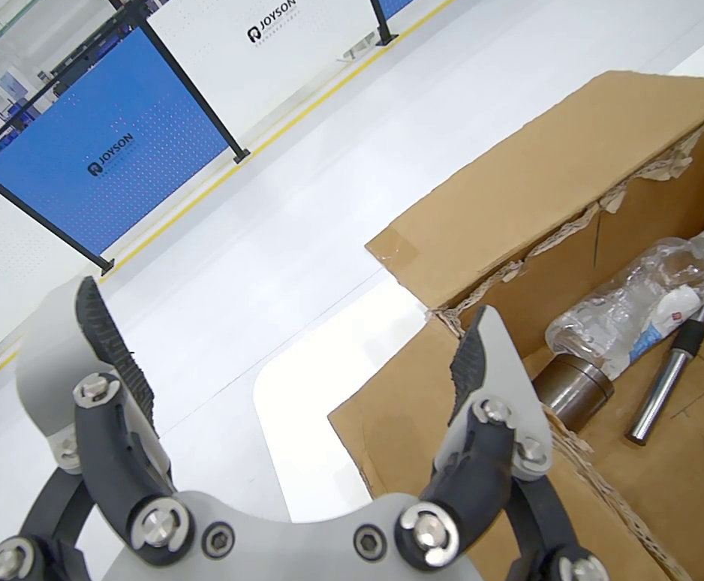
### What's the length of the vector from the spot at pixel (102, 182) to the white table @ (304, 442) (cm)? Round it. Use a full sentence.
As the crow flies, the spot at pixel (102, 182) to the white table @ (304, 442) is 270cm.

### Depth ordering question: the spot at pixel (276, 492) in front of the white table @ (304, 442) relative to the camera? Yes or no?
no

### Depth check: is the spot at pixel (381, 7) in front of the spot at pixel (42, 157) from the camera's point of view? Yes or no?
no

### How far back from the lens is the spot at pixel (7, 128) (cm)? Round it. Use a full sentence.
The spot at pixel (7, 128) appears at a camera distance of 191cm.

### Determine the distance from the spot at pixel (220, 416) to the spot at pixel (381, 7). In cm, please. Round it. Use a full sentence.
The vector from the spot at pixel (220, 416) to the spot at pixel (381, 7) has a length of 297cm.

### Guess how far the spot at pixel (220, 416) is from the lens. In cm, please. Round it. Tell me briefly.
The spot at pixel (220, 416) is at a depth of 132cm.

